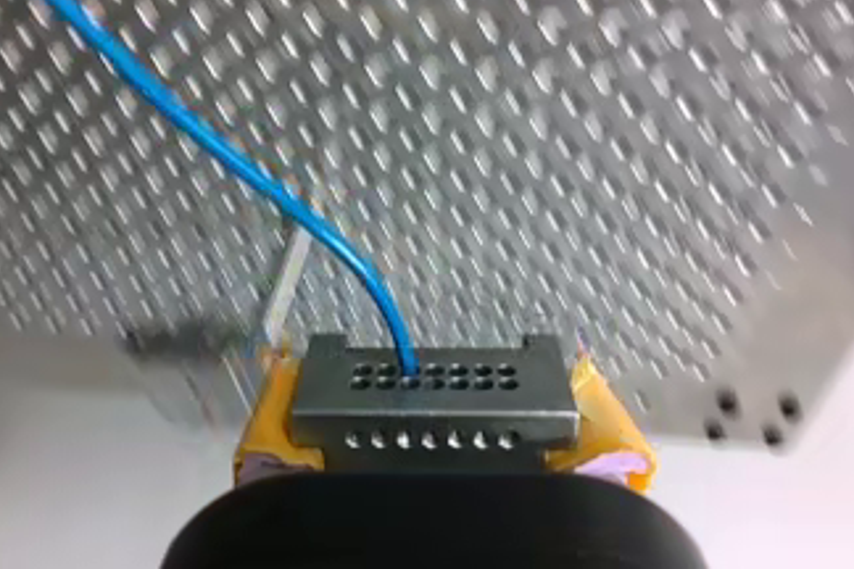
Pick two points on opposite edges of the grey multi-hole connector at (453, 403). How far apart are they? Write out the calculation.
Real size: about 4.3 cm
Edge pixels: (293, 403), (573, 403)
Apparent size = 573 - 293 = 280 px
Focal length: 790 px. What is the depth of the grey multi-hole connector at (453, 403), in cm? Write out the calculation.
Depth = focal length * real size / apparent size = 790 * 4.3 / 280 = 12.1 cm
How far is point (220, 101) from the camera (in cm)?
30.4
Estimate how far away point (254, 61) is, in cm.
28.8
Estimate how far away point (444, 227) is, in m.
0.340
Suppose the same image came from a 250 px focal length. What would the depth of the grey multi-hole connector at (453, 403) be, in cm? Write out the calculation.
Depth = focal length * real size / apparent size = 250 * 4.3 / 280 = 3.8 cm
